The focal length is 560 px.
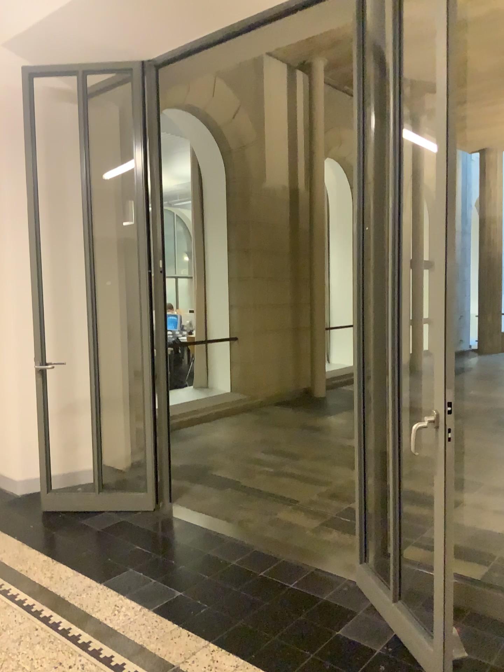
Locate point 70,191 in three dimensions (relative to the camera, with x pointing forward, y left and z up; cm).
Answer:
(442, 142, 108)

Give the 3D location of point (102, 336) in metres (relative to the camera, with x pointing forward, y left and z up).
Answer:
(4.62, 1.23, -0.06)

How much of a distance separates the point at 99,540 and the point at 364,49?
3076 millimetres

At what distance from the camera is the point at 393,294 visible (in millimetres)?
2826

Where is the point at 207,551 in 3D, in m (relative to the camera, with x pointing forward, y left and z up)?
(3.25, 0.25, -1.30)

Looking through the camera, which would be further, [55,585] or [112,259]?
[112,259]

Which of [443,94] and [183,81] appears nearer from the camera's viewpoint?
[443,94]

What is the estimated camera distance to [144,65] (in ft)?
12.2

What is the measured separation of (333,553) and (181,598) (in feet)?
3.00

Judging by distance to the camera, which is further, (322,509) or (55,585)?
(322,509)

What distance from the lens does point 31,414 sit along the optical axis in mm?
4445

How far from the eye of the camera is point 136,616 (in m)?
2.60

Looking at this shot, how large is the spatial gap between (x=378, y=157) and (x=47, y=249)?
270 centimetres

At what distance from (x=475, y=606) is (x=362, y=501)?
0.71m

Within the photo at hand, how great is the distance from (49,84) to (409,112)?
320cm

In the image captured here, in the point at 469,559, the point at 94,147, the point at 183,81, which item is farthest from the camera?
the point at 94,147

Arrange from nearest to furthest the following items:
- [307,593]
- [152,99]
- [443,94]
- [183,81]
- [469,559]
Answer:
[443,94] < [307,593] < [469,559] < [152,99] < [183,81]

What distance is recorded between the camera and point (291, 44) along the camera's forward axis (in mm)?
3588

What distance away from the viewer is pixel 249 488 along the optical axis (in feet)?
14.0

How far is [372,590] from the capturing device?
271 centimetres

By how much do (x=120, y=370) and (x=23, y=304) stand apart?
0.94 m

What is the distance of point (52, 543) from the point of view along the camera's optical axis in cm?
339

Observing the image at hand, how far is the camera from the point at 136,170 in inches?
150
